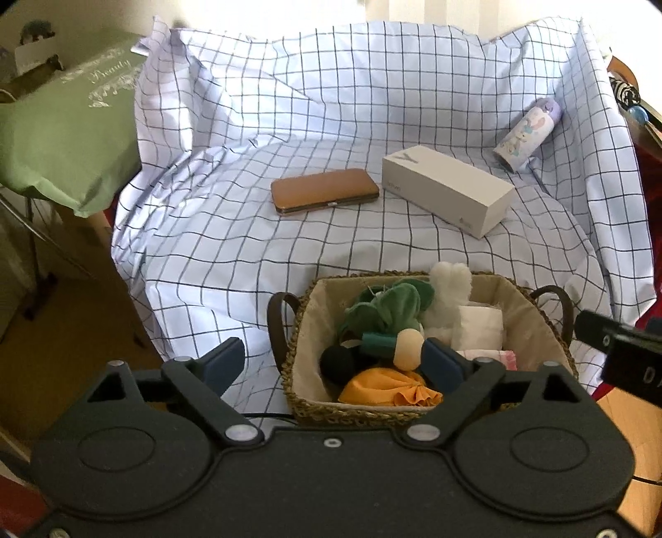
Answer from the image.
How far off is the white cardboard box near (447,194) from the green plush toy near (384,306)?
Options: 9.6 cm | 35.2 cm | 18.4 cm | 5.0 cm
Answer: 18.4 cm
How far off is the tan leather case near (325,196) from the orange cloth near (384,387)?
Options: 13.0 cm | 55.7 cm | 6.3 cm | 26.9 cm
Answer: 26.9 cm
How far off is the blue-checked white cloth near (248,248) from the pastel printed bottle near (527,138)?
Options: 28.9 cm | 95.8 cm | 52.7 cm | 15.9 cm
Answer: 52.7 cm
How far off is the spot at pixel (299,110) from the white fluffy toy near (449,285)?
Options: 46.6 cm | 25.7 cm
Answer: 46.6 cm
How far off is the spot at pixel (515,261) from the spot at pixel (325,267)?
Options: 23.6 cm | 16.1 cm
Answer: 23.6 cm
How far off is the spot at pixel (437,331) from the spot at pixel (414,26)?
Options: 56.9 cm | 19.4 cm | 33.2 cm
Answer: 56.9 cm
